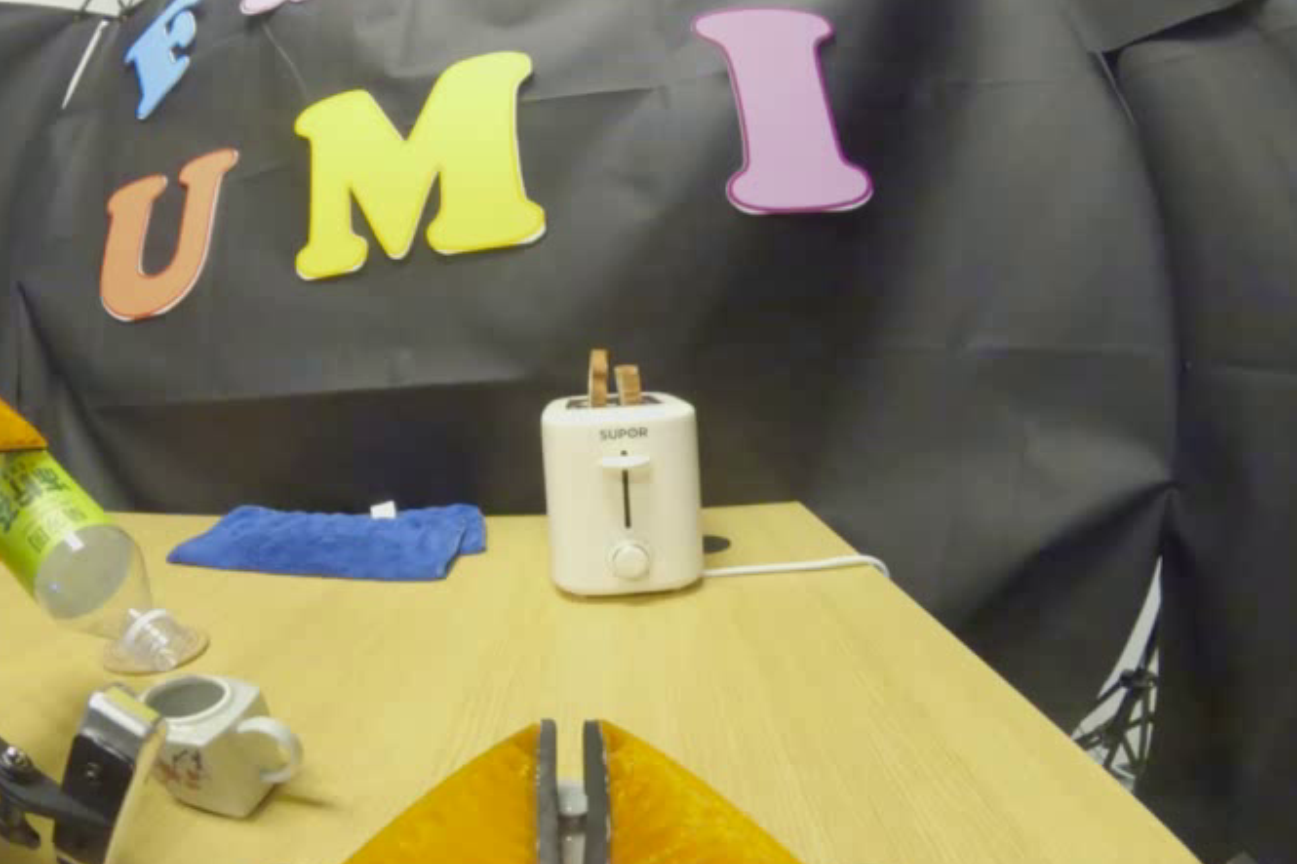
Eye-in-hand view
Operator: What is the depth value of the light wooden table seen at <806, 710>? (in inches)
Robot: Estimated at 12.3 in.
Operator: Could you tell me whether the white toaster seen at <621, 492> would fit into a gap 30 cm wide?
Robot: Yes.
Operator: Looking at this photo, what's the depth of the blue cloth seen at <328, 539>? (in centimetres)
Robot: Around 67.5 cm.
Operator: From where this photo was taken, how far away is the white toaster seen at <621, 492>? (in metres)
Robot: Roughly 0.497 m from the viewpoint.
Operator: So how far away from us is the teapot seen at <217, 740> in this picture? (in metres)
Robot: Maybe 0.214 m.
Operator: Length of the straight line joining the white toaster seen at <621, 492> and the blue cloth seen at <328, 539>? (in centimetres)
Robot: Estimated: 35.7 cm.
